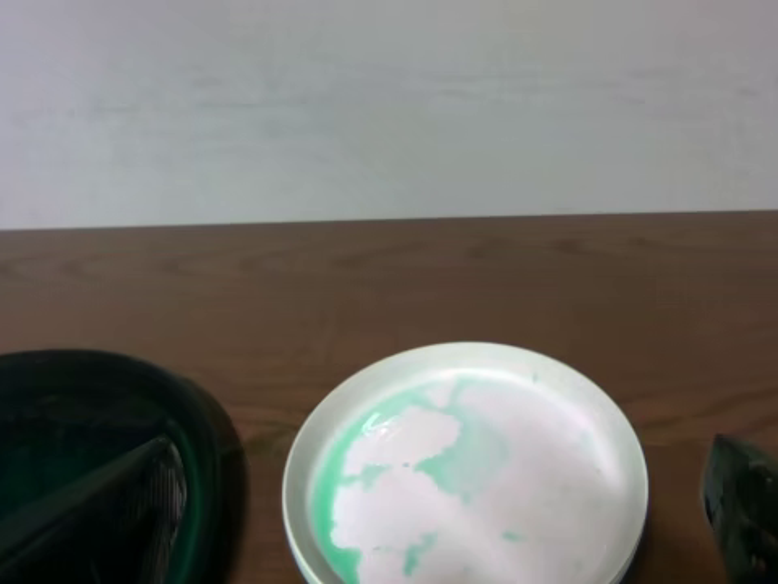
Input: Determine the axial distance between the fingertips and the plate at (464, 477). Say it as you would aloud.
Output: One hundred forty-eight millimetres
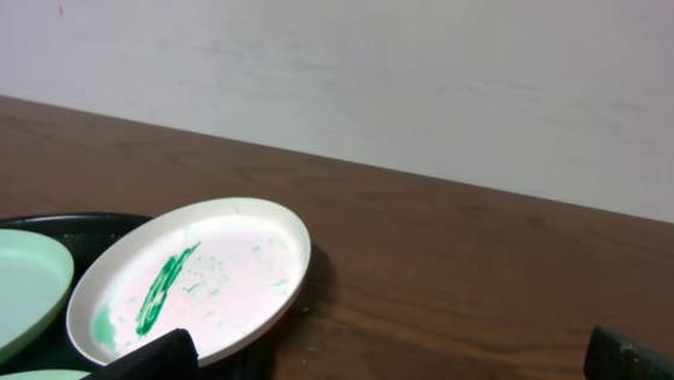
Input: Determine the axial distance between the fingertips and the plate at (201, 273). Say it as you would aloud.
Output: Two hundred ten millimetres
